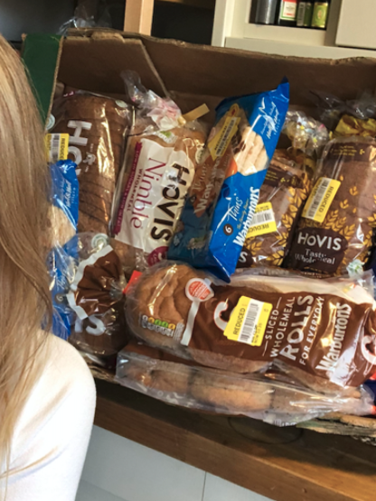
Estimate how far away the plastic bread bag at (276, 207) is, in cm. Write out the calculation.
Edges: (298, 149), (253, 266)
Actual span ≈ 19.5 cm
Span in the image = sqrt((298 - 253)^2 + (266 - 149)^2) = 125 px
Focal length ≈ 540 px
Depth = focal length * actual span / span in the image = 540 * 19.5 / 125 = 84.2 cm
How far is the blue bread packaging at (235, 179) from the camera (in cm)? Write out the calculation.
Edges: (285, 77), (218, 277)
Actual span ≈ 31.5 cm
Span in the image = sqrt((285 - 218)^2 + (277 - 77)^2) = 211 px
Depth = focal length * actual span / span in the image = 540 * 31.5 / 211 = 80.6 cm
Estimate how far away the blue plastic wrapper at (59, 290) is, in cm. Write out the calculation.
Edges: (65, 244), (59, 337)
Actual span ≈ 14.6 cm
Span in the image = sqrt((65 - 59)^2 + (337 - 244)^2) = 93 px
Depth = focal length * actual span / span in the image = 540 * 14.6 / 93 = 84.8 cm
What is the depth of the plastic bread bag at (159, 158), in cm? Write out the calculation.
Edges: (150, 89), (139, 268)
Actual span ≈ 29.0 cm
Span in the image = sqrt((150 - 139)^2 + (268 - 89)^2) = 179 px
Depth = focal length * actual span / span in the image = 540 * 29.0 / 179 = 87.5 cm
